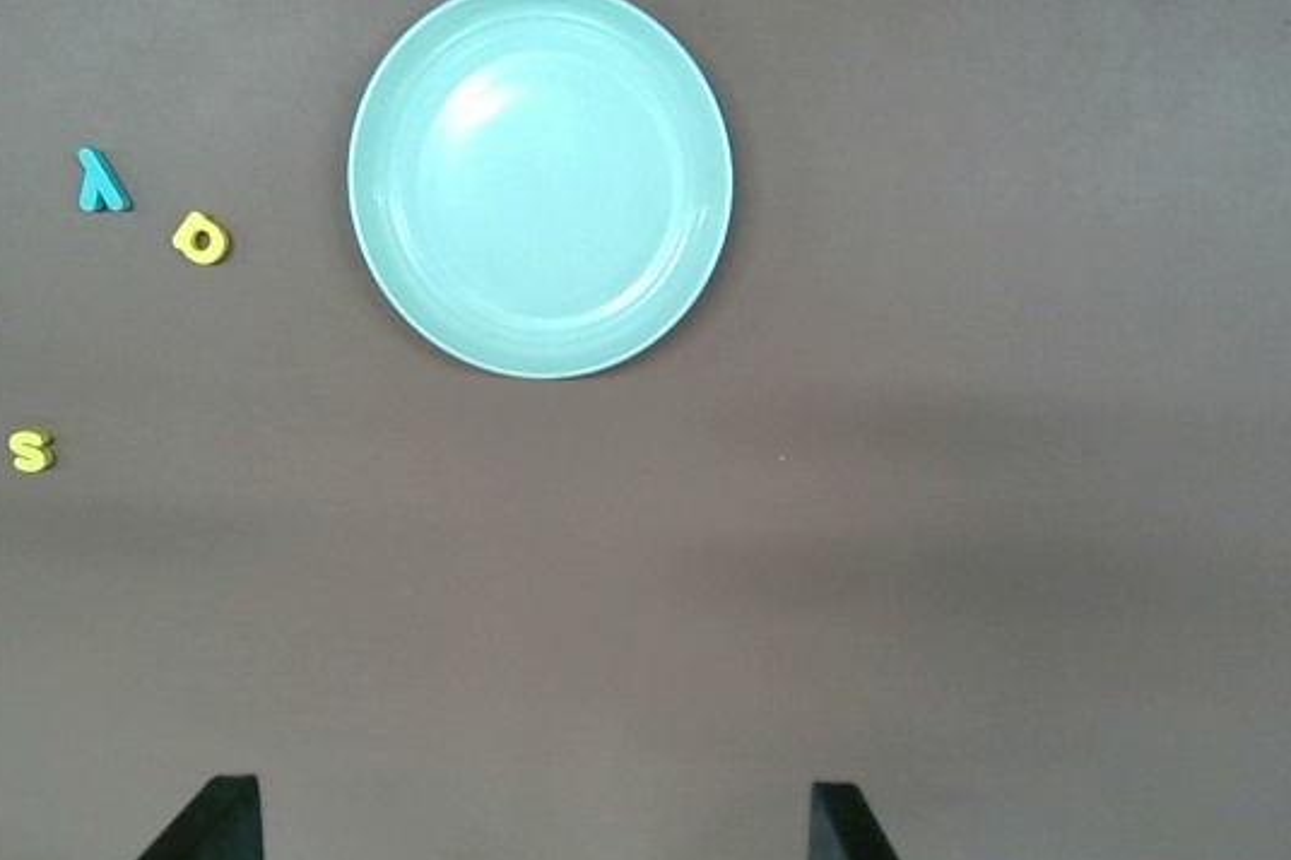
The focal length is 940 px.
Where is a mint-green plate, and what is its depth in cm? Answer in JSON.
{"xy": [543, 165], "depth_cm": 49.8}
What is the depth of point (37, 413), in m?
0.55
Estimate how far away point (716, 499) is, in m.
0.56
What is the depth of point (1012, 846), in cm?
62.9
